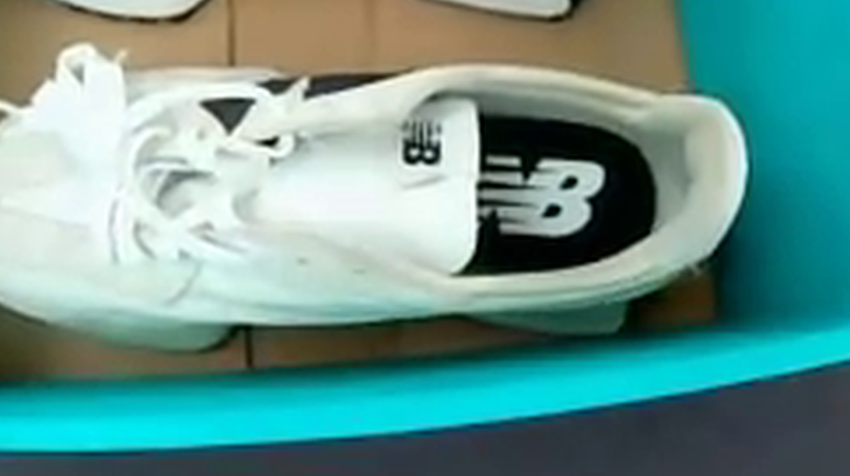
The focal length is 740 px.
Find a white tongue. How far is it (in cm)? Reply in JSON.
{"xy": [376, 187], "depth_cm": 20.6}
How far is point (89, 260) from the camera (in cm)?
22.6
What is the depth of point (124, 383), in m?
0.277
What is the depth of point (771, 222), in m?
0.270
